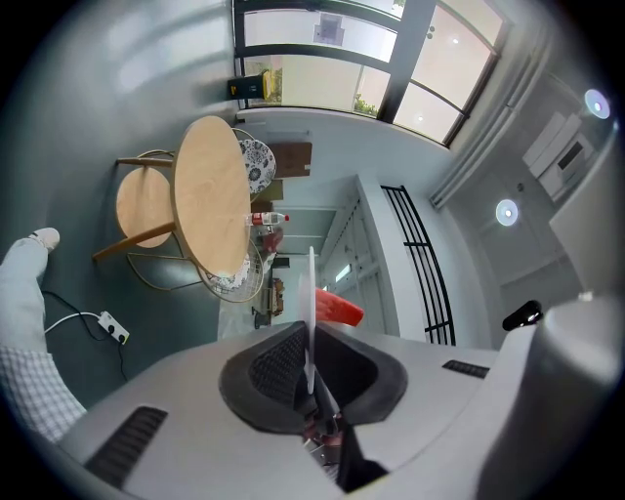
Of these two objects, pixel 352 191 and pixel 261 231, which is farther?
pixel 261 231

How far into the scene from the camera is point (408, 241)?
96.19 inches

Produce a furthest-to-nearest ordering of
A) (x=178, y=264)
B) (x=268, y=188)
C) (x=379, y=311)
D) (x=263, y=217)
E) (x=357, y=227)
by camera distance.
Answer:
(x=357, y=227) → (x=268, y=188) → (x=379, y=311) → (x=178, y=264) → (x=263, y=217)

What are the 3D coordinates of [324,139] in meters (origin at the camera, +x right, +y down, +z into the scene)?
(0.275, -1.962, 2.233)

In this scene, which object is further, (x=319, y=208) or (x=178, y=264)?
(x=319, y=208)

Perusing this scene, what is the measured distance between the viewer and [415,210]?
281.6 cm

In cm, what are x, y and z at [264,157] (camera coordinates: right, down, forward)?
(-32.6, -67.2, 94.3)

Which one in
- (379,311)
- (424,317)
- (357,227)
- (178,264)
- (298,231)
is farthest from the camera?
(298,231)

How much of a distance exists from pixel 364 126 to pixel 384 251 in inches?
85.36

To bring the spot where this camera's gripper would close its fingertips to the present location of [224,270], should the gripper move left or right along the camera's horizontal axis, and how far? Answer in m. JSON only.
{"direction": "left", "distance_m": 0.295}

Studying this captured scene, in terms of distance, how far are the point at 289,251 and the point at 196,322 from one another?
16.011ft

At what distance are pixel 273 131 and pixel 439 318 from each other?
417.5cm

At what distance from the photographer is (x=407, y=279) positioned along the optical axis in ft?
6.33

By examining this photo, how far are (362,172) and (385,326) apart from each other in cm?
306.9

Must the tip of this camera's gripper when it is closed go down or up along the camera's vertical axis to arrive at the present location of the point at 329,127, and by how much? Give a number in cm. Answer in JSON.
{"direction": "up", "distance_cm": 212.6}

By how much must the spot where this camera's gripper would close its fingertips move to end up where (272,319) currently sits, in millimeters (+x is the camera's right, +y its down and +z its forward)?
(-1277, 2398, 4709)

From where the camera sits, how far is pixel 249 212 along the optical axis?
770 millimetres

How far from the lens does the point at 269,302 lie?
197.41 inches

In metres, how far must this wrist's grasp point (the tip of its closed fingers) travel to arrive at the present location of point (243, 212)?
0.69

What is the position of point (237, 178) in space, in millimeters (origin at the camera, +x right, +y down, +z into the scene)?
(-312, -316, 572)

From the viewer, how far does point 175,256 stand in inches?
35.47

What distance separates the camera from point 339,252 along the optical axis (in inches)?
187.57

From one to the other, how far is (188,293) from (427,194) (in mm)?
5258

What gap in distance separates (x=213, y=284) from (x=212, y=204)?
1.824ft

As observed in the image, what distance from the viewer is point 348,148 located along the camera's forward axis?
7.864 feet

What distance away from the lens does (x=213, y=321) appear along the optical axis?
55.48 inches
